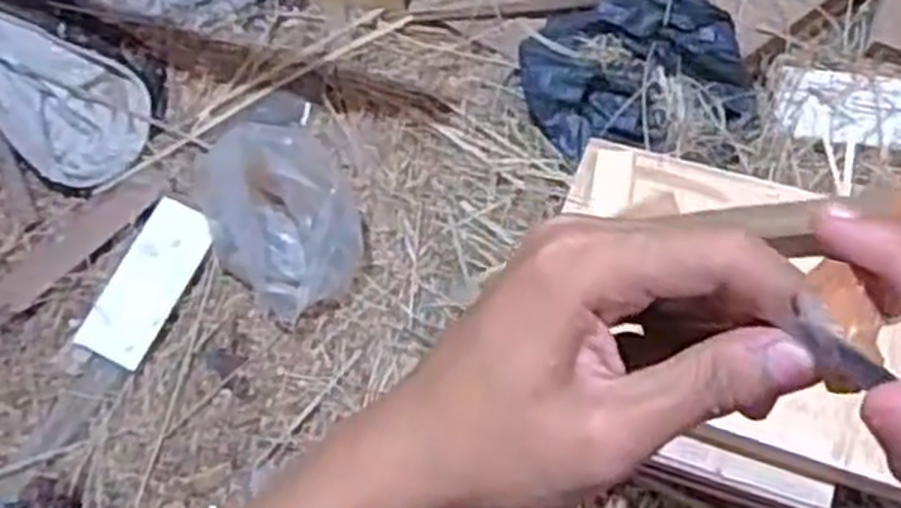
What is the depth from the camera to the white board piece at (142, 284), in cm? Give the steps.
Edge pixels: (192, 207), (99, 358)
Real span across the line of sight: about 16.9 cm
Span in the image = sqrt((192 - 99)^2 + (358 - 207)^2) = 177 px
Focal length: about 960 px
Distance from the camera = focal length * real span / span in the image = 960 * 16.9 / 177 = 91.7 cm
